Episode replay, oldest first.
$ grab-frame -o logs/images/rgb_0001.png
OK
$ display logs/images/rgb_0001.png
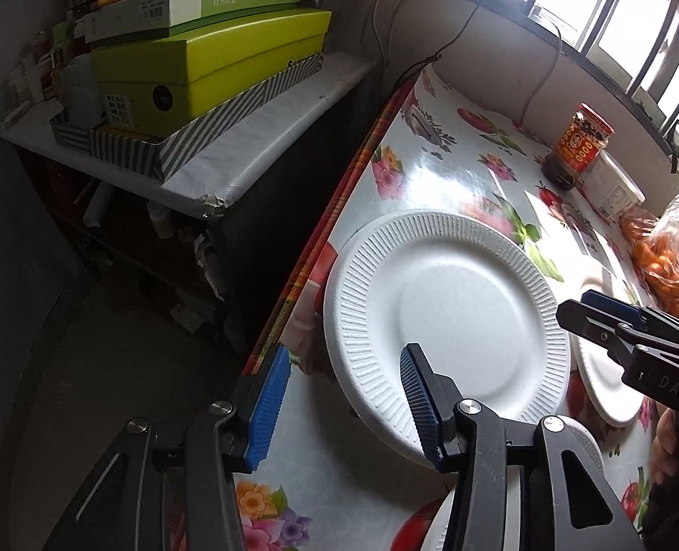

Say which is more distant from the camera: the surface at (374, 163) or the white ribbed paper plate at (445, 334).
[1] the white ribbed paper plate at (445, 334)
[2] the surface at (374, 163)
[2]
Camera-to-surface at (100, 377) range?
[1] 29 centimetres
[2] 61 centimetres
[2]
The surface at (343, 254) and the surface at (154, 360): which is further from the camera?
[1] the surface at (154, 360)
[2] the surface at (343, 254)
[1]
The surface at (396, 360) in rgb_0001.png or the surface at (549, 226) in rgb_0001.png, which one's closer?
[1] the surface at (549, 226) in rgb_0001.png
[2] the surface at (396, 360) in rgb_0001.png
[2]
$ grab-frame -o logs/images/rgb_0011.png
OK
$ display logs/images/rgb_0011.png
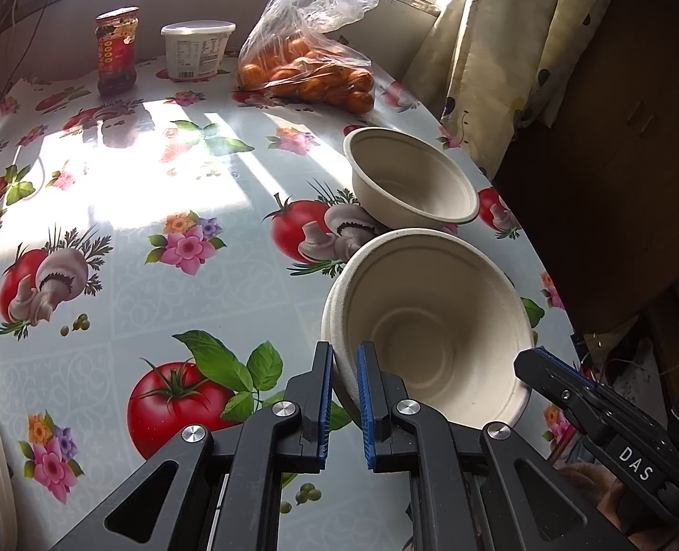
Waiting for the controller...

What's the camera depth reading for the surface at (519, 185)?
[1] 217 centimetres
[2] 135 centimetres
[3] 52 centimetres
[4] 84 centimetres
[4]
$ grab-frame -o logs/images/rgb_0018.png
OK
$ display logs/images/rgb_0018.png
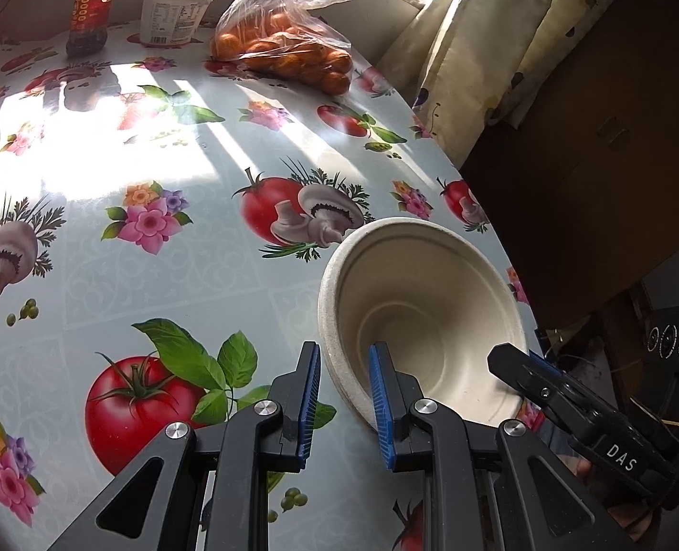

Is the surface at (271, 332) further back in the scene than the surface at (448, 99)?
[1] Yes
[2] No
[2]
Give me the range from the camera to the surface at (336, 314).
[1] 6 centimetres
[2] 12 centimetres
[2]
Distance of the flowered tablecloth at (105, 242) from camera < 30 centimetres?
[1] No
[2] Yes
[2]
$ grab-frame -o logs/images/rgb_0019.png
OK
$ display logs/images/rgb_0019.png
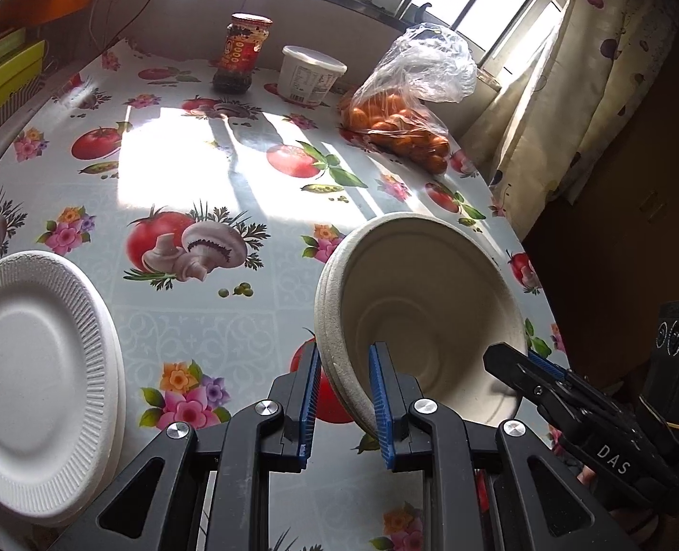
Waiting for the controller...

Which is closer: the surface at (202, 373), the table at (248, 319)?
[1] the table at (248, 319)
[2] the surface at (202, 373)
[2]
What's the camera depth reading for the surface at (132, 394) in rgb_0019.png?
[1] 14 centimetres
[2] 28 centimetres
[1]
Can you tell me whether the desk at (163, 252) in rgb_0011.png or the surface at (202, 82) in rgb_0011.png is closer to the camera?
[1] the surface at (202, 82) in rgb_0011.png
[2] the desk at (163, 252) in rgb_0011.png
[2]
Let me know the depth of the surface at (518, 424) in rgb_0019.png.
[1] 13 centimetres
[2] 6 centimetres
[2]
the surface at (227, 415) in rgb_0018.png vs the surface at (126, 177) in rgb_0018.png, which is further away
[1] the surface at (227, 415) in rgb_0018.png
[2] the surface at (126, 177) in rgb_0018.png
[2]
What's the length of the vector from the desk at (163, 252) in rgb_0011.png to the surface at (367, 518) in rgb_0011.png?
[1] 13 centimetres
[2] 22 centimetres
[2]
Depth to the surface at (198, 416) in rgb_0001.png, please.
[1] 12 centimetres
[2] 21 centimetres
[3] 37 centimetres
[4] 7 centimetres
[4]
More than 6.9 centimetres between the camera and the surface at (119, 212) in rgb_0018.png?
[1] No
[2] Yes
[2]
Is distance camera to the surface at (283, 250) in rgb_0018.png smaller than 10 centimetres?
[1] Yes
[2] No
[2]
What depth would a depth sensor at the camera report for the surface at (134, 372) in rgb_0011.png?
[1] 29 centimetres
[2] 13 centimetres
[2]
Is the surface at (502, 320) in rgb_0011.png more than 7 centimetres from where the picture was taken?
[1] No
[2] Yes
[2]
